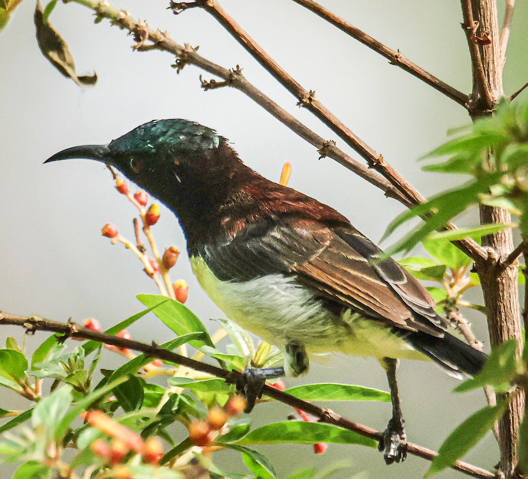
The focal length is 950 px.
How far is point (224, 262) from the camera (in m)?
0.20
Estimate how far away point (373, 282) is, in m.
0.19
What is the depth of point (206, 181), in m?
0.22
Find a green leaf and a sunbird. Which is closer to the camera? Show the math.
Green leaf: at (304, 434), depth ≈ 16.5 cm
Sunbird: at (286, 262), depth ≈ 20.0 cm
Depths: 16.5 < 20.0
Closer to the camera: green leaf
